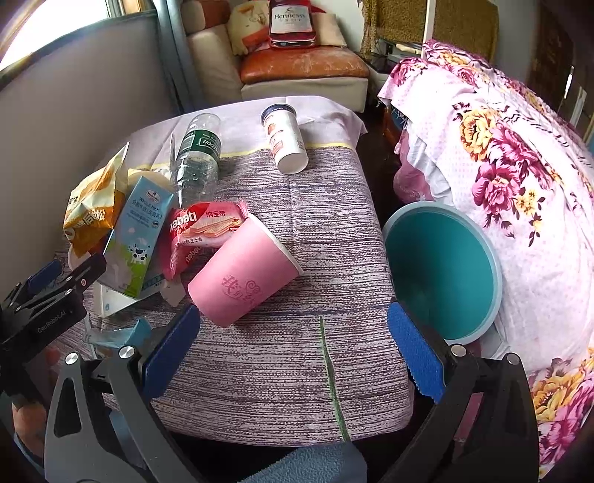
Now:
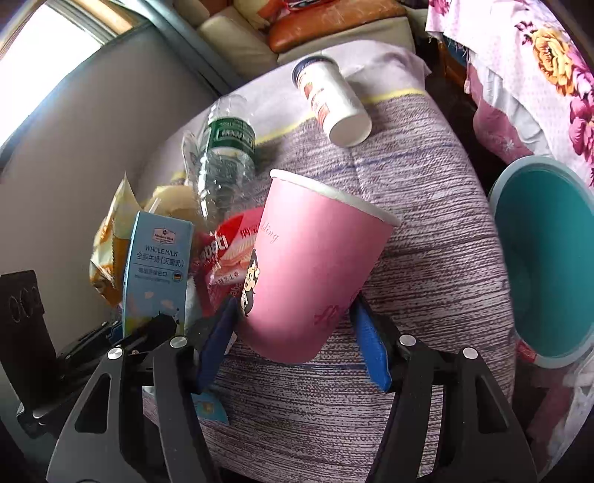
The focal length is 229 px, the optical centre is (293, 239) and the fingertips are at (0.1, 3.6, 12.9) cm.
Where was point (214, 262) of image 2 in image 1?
[184, 228]
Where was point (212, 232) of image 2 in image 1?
[185, 209]
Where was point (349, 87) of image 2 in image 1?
[299, 133]
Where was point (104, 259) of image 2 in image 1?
[100, 203]
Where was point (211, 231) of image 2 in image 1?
[184, 208]
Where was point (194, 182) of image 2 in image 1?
[174, 171]
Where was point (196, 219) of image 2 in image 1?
[174, 196]
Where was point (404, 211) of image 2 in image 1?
[318, 219]
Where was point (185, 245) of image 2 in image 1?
[165, 206]
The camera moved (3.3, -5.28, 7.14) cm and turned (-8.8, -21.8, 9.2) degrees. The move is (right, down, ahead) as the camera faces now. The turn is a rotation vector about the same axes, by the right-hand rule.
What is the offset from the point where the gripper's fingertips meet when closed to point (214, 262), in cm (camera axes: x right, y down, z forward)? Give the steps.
Match in image 1: (184, 228)
Lens distortion: too large to triangulate
Depth ≈ 16.4 cm
Right of the camera ≈ -5.9 cm
Down from the camera ≈ 1.7 cm
Offset = (right, down, depth) - fingertips = (-5.9, 1.7, 16.4) - (0.1, 3.6, 12.9) = (-6.0, -1.9, 3.5) cm
Is that point where the fingertips would close? no
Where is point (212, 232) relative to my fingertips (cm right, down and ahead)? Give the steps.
Match in image 1: (185, 209)
Lens distortion: too large to triangulate
Depth ≈ 17.9 cm
Right of the camera ≈ -6.6 cm
Down from the camera ≈ -0.6 cm
Offset = (right, down, depth) - fingertips = (-6.6, -0.6, 17.9) - (0.1, 3.6, 12.9) = (-6.7, -4.2, 5.0) cm
Is that point where the fingertips would close? no
